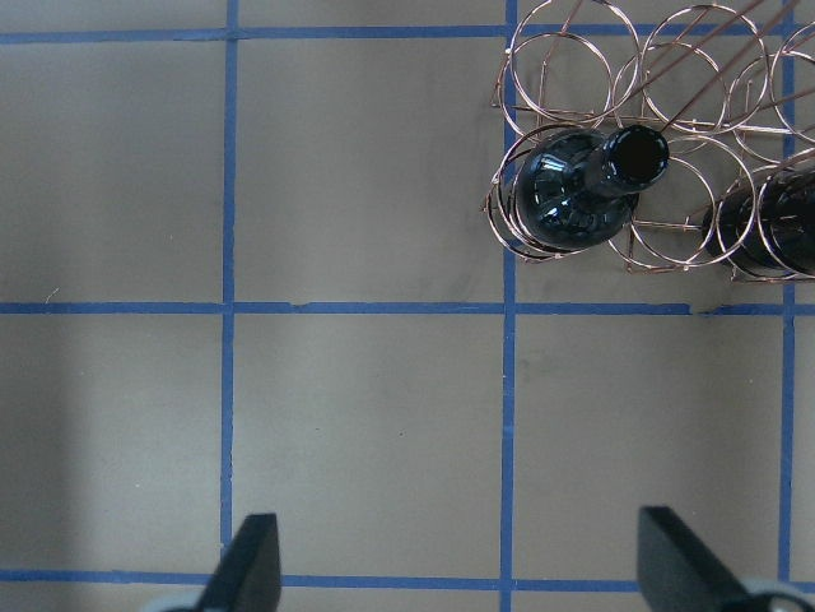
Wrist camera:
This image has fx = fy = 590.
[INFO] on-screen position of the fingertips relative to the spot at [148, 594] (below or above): above
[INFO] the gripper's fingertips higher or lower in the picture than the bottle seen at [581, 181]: lower
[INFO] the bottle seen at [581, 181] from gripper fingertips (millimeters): 206
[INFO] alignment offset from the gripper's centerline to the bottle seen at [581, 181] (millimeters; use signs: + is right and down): [76, -105]
